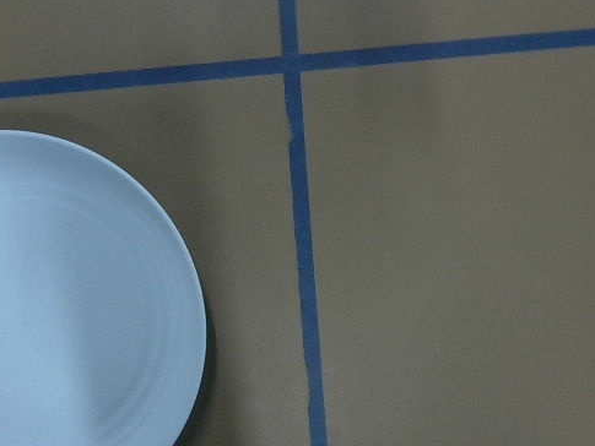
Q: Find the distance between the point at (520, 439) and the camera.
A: The z-distance from the camera to the point at (520, 439) is 358 mm.
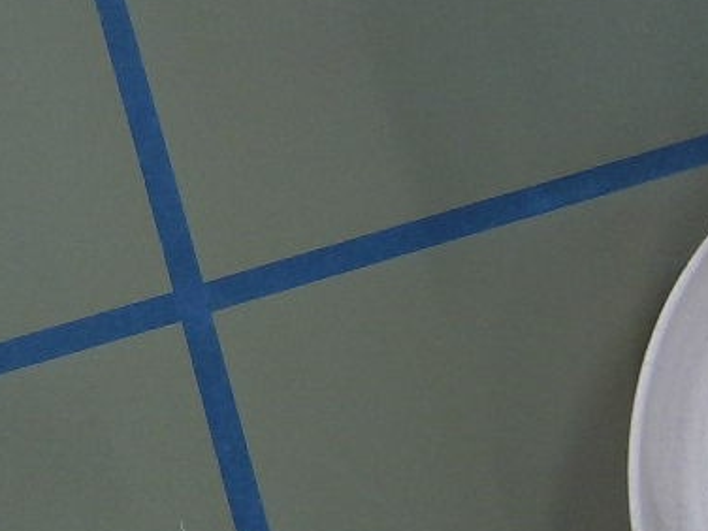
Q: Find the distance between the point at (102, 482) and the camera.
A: The z-distance from the camera to the point at (102, 482) is 278 mm.
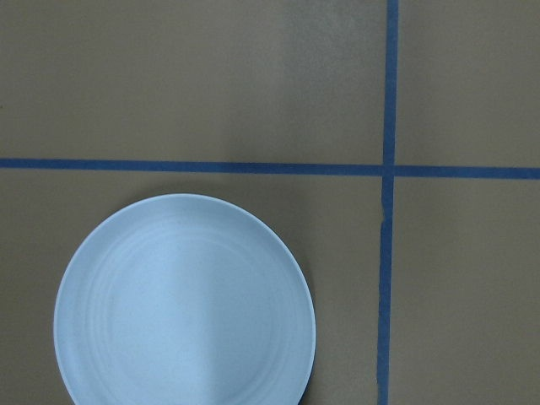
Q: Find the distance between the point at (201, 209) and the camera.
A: The z-distance from the camera to the point at (201, 209) is 346 mm.
